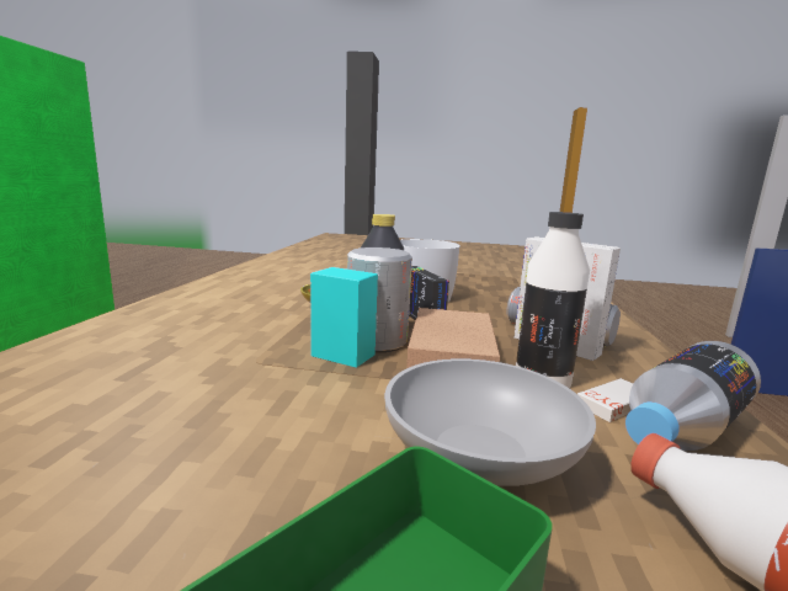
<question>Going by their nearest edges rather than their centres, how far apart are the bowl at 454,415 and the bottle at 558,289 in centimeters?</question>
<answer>6.0 cm</answer>
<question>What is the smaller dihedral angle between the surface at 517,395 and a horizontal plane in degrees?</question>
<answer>50 degrees</answer>
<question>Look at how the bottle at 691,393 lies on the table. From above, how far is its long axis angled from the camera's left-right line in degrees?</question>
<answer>40 degrees</answer>
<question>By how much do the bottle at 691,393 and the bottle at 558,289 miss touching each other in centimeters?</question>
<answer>6.5 cm</answer>
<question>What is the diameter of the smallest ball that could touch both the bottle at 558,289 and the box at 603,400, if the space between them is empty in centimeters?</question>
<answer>2.4 cm</answer>
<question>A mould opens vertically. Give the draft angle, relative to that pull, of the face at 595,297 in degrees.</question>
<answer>0 degrees</answer>
